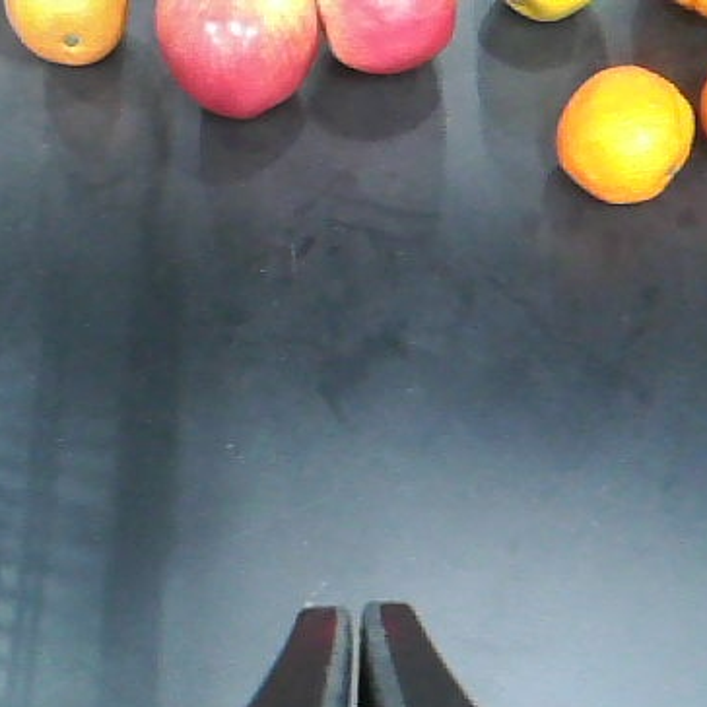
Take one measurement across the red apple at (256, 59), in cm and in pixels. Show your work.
Physical size ≈ 8.6 cm
Endpoints: (166, 59), (313, 59)
Apparent size = 313 - 166 = 147 px
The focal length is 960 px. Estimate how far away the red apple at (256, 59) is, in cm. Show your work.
Depth = focal length × physical size / apparent size = 960 × 8.6 / 147 = 56.2 cm
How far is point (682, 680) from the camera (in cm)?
47.3
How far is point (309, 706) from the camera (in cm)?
9.1
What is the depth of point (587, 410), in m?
0.528
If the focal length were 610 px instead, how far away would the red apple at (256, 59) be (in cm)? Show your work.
Depth = focal length × physical size / apparent size = 610 × 8.6 / 147 = 35.7 cm
